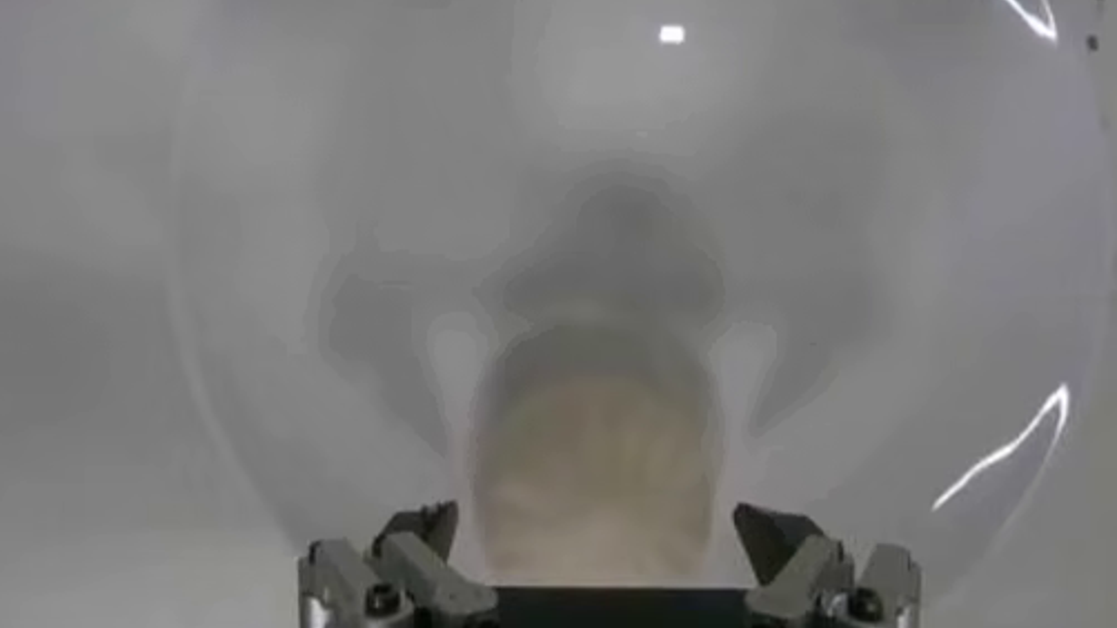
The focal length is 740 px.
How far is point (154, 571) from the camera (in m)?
0.250
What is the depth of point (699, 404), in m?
0.263
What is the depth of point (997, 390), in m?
0.270
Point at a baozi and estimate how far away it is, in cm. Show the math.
Pixel: (595, 457)
Opposite edges: (475, 453), (722, 453)
Apparent size = 722 - 475 = 247 px
Real size ~ 8.7 cm
Distance from the camera = focal length * real size / apparent size = 740 * 8.7 / 247 = 26.1 cm
